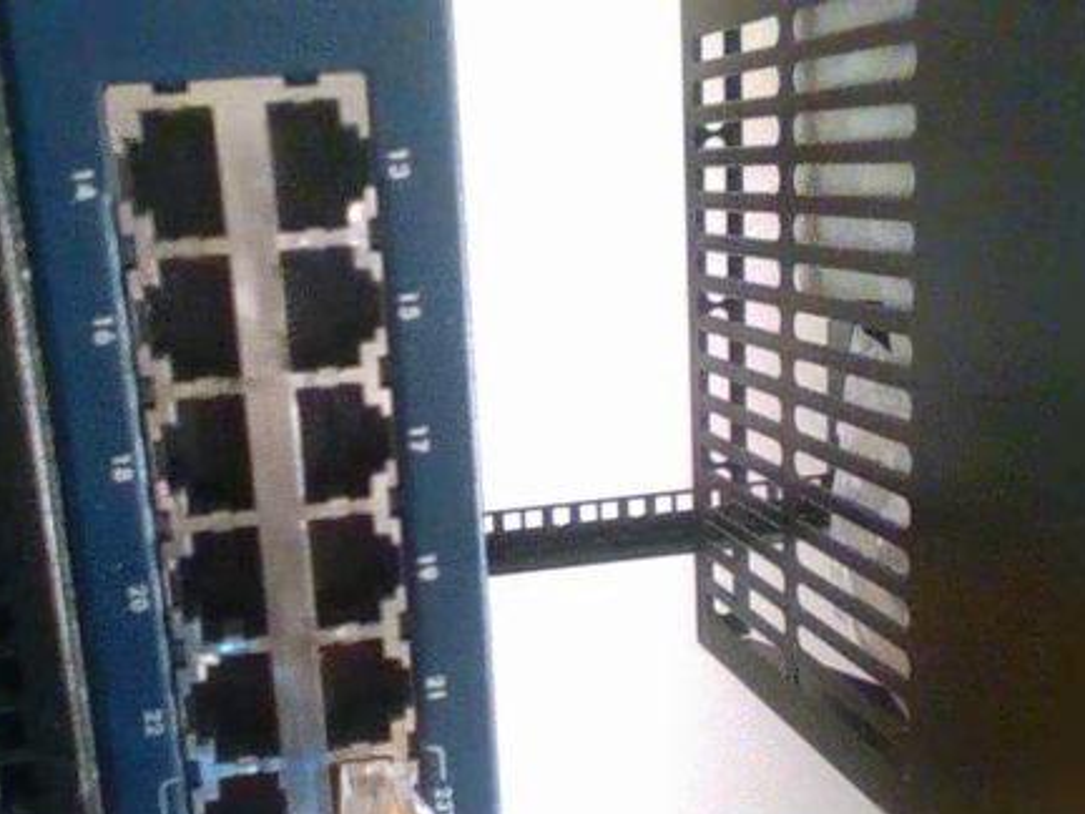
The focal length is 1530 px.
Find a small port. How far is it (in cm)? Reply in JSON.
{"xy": [347, 445], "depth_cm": 16.2}
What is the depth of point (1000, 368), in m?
0.35
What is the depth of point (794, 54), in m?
0.45
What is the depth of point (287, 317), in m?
0.16
